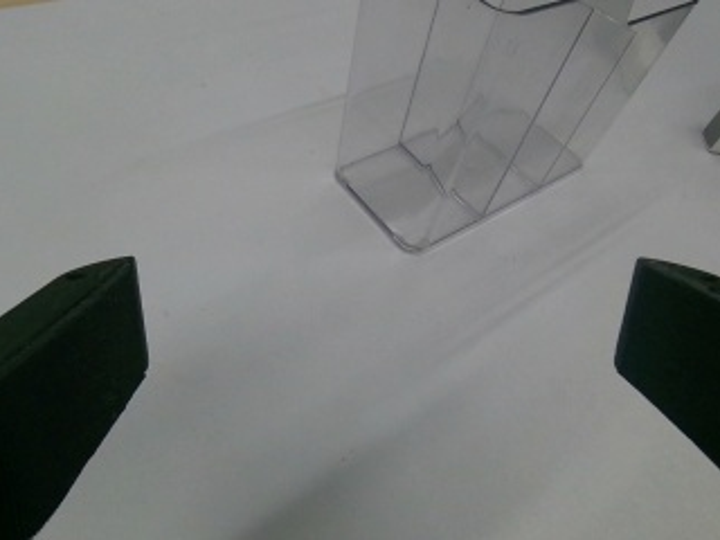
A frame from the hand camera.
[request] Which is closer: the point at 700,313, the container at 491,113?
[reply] the point at 700,313
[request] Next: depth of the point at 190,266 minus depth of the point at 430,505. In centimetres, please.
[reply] 3.7 cm
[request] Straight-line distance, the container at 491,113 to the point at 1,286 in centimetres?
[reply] 17.8 cm
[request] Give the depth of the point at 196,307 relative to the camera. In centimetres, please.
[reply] 17.5 cm
